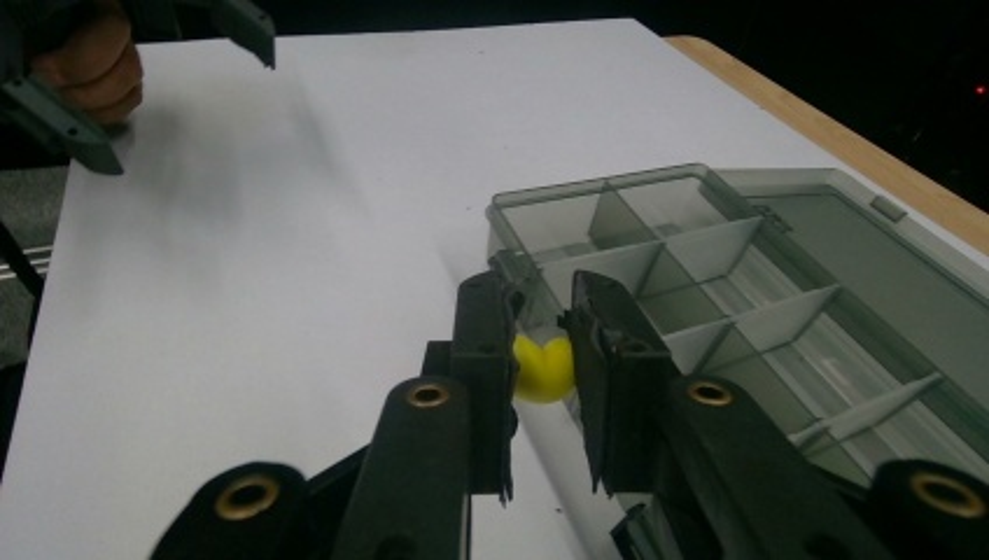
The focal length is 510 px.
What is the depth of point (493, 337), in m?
0.080
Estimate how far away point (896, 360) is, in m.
0.205
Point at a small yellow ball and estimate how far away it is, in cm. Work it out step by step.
Position in the image: (542, 369)
Opposite edges: (544, 344), (544, 402)
Span in pixels = 402 - 344 = 58 px
Actual span ≈ 1.1 cm
Depth = focal length * actual span / span in pixels = 510 * 1.1 / 58 = 9.7 cm
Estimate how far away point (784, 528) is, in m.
0.048
